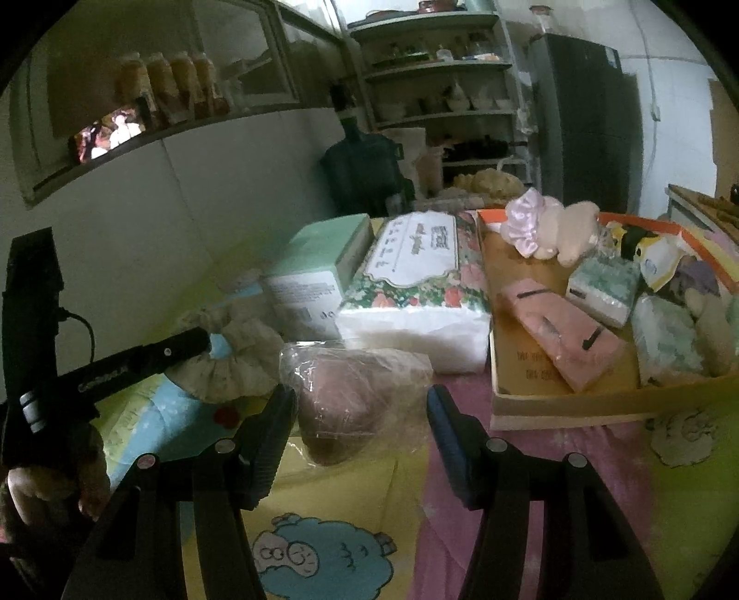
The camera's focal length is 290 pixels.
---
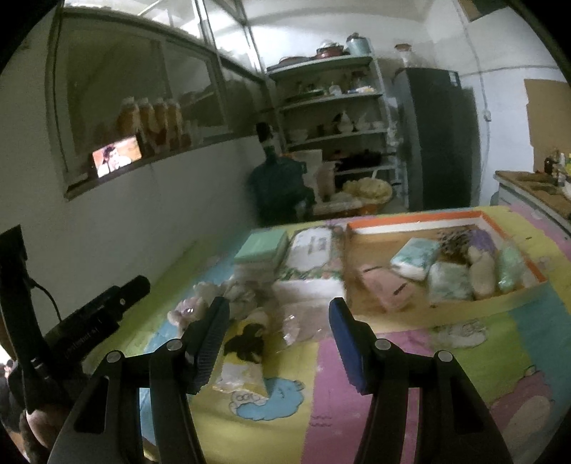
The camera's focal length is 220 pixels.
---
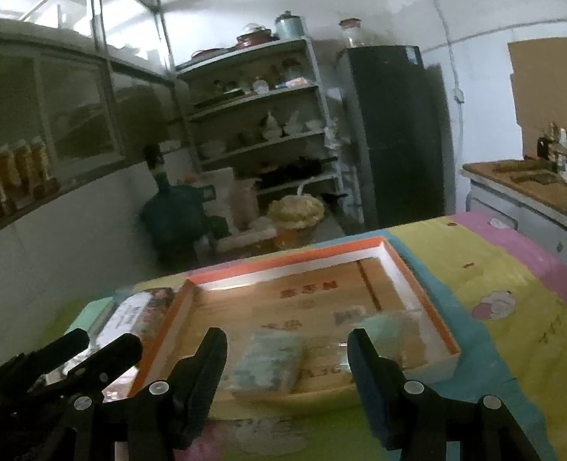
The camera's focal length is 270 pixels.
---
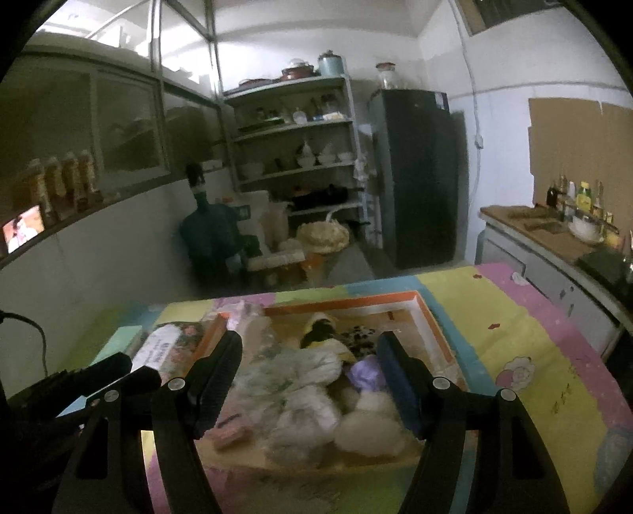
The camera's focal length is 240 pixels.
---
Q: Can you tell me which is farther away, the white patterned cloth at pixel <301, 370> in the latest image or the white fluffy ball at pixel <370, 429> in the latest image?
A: the white patterned cloth
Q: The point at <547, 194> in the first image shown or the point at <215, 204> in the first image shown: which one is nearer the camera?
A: the point at <215, 204> in the first image shown
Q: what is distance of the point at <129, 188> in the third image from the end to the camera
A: around 0.396 m
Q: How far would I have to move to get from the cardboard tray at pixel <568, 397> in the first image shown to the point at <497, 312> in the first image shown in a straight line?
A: around 0.098 m
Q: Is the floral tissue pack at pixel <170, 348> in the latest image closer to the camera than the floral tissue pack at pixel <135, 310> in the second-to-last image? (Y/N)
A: Y
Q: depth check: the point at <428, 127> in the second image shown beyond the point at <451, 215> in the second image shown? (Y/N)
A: Y
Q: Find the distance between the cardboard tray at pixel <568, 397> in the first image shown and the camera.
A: around 0.096 m
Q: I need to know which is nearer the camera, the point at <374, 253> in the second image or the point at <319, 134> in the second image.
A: the point at <374, 253> in the second image
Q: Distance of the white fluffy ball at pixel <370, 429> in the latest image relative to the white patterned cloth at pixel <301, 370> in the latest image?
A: around 0.078 m
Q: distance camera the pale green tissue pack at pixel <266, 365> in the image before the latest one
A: around 0.211 m
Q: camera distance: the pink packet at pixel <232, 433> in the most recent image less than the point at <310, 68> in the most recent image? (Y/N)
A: Y
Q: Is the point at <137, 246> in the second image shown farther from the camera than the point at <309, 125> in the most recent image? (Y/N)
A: N
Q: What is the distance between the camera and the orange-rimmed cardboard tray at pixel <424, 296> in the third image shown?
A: around 0.233 m
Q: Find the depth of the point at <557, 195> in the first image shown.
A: around 1.420 m
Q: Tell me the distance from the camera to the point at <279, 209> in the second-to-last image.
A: around 1.344 m
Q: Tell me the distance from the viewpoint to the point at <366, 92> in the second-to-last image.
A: around 1.575 m
